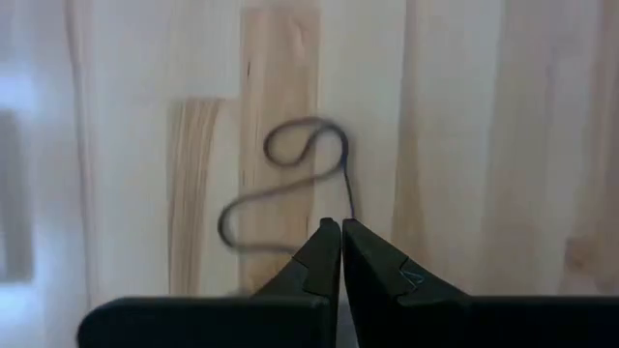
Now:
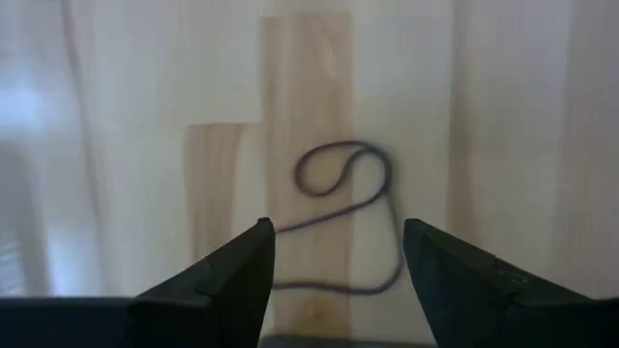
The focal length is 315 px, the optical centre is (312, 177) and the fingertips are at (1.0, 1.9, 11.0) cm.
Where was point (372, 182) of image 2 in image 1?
[331, 156]
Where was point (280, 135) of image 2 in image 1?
[253, 111]
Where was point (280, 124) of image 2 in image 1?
[254, 101]
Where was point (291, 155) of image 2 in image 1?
[263, 128]
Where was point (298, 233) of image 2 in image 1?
[265, 200]
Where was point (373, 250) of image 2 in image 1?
[330, 217]
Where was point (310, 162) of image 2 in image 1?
[279, 137]
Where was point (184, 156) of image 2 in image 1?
[166, 126]
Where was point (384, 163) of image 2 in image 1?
[342, 139]
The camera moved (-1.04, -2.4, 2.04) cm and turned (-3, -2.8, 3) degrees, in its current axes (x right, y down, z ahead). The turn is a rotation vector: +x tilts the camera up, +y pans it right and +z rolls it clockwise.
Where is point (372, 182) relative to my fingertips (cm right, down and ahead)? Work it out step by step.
Match in image 1: (331, 156)
Lens distortion: small
Corrected for the turn = (331, 156) rotated by (3, 2.8, -3) degrees = (345, 138)
Disparity in y = 138 - 182 = -44 px
Pixels from centre = 138 - 177 = -39 px
Depth = (focal length · move down - pixels from centre · move ahead) / disparity = (315 · (-2.4) - (-39) · 2.04) / (-44) = (-756 - (-79.56)) / (-44) = -676.44 / (-44) = 15.4 cm
Right of the camera = (x - centre x) · depth / focal length = (372 - 312) · 15.4 / 315 = 2.9 cm
Down from the camera = (y - centre y) · depth / focal length = (182 - 177) · 15.4 / 315 = 0.2 cm
Offset = (right, down, depth) - fingertips = (2.9, 0.2, 15.4) - (1.0, 1.9, 11.0) = (1.9, -1.7, 4.4) cm
Between the fingers? no
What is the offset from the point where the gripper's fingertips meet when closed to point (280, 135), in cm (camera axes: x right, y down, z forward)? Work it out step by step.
Match in image 1: (253, 111)
Lens distortion: small
Corrected for the turn = (253, 111) rotated by (3, 2.8, -3) degrees = (264, 97)
Disparity in y = 97 - 135 = -38 px
Pixels from centre = 97 - 177 = -80 px
Depth = (focal length · move down - pixels from centre · move ahead) / disparity = (315 · (-2.4) - (-80) · 2.04) / (-38) = (-756 - (-163.2)) / (-38) = -592.8 / (-38) = 15.6 cm
Right of the camera = (x - centre x) · depth / focal length = (280 - 312) · 15.6 / 315 = -1.6 cm
Down from the camera = (y - centre y) · depth / focal length = (135 - 177) · 15.6 / 315 = -2.1 cm
Offset = (right, down, depth) - fingertips = (-1.6, -2.1, 15.6) - (1.0, 1.9, 11.0) = (-2.6, -4.0, 4.6) cm
Between the fingers? no
